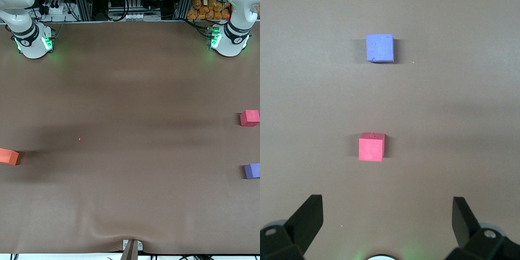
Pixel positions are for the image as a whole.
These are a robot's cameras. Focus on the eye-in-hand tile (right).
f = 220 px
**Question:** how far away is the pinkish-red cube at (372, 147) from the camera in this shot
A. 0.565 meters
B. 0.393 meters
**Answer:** A.

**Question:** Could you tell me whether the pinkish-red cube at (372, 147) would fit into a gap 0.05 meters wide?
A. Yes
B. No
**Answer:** B.

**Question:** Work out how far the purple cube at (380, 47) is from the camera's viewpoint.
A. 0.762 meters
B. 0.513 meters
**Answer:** B.

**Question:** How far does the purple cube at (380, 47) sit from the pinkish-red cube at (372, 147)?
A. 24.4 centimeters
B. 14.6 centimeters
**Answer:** A.

